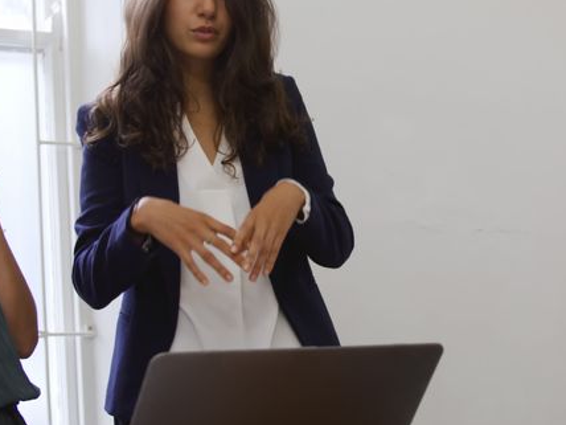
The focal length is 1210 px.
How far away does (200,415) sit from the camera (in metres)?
1.11

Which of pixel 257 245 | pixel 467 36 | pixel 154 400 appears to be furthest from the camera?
pixel 467 36

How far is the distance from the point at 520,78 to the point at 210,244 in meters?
2.09

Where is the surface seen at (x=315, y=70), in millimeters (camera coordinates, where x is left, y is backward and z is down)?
(-86, -3204, -374)

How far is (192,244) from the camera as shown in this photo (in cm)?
167

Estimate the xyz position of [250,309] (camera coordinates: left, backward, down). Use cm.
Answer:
(5, -194, 15)

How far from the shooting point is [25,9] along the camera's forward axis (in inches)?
119

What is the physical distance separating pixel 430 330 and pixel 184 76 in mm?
1413

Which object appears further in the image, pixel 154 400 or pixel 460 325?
pixel 460 325

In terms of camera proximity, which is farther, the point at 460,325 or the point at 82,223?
the point at 460,325

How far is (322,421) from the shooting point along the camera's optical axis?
1.20 m

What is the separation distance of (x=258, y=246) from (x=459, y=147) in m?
1.83

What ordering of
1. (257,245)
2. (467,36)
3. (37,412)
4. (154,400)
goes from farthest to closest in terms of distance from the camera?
(467,36) → (37,412) → (257,245) → (154,400)

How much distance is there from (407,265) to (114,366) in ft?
4.94

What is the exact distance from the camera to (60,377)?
2912 millimetres

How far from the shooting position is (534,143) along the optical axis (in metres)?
3.57

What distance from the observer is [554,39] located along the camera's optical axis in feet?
12.0

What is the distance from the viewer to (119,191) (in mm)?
1981

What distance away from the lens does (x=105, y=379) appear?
2.87 metres

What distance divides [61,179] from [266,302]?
3.71 ft

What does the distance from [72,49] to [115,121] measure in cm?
110

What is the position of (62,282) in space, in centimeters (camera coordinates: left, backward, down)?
(52, -292, 17)

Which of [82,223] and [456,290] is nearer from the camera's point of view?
[82,223]
